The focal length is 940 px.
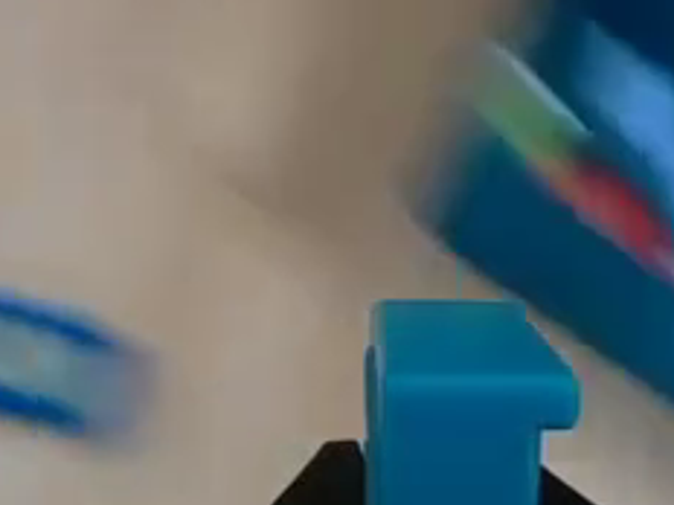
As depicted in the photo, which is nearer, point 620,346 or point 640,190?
point 620,346

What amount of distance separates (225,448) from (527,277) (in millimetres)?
142

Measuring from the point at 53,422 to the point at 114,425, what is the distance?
1.9 cm

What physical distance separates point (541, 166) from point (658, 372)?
10.5 centimetres

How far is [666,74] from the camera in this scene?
1.576 ft

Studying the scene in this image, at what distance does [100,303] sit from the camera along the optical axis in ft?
1.026

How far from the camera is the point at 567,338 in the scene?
1.264 ft

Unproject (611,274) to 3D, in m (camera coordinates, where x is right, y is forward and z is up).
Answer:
(0.105, 0.362, -0.009)

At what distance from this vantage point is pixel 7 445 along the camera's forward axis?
0.282 m

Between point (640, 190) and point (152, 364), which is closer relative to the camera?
point (152, 364)

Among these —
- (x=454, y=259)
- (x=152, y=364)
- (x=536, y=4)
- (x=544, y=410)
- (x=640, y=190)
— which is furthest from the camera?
(x=536, y=4)

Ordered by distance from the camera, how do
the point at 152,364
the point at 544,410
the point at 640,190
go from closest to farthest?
1. the point at 544,410
2. the point at 152,364
3. the point at 640,190

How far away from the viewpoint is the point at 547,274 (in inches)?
14.61

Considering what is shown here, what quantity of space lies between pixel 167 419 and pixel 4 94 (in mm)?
128

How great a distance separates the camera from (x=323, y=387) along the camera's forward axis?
0.332 meters

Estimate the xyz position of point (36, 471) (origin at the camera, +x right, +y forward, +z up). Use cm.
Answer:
(-9.2, 28.2, -6.7)

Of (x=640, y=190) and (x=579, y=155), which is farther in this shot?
(x=640, y=190)

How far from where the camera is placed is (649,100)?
462mm

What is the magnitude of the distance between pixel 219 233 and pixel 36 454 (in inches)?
4.02

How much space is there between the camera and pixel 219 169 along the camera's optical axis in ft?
1.155

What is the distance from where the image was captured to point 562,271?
368mm

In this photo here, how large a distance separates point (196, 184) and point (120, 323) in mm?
62

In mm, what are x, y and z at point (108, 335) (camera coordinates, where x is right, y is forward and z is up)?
(-75, 309, -28)
